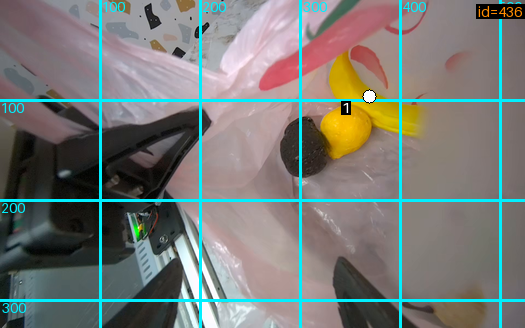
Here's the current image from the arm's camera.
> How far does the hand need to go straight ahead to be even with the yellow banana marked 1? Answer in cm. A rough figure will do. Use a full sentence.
To be level with the yellow banana marked 1, the gripper must still advance 17 cm.
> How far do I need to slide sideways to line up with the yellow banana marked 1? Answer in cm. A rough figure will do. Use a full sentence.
The TCP must translate sideways to align with the yellow banana marked 1, by 14 cm right.
